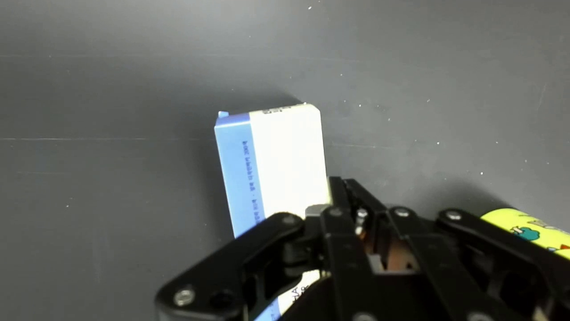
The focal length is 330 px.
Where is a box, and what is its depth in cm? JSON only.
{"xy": [270, 138], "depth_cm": 22.8}
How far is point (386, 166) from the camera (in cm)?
29.4
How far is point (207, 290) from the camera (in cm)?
8.6
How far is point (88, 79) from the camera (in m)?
0.24
